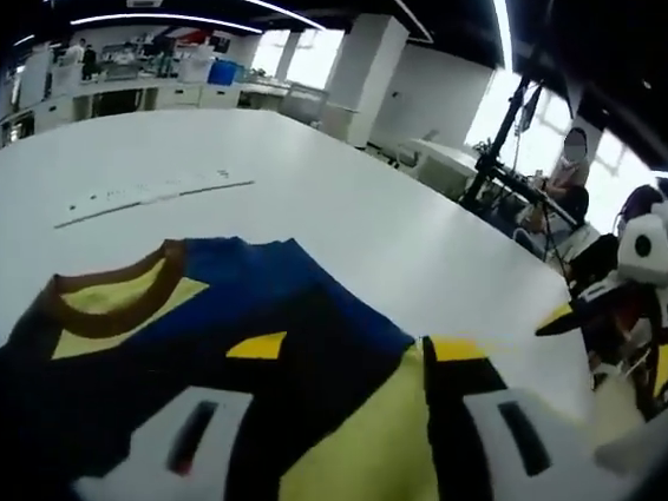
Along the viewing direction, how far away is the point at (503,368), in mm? Close to 178 millimeters.
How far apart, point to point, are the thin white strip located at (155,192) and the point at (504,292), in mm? ~482 millimeters
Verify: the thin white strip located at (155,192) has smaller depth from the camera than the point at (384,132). yep
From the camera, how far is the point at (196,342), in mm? The depth is 133 millimeters.
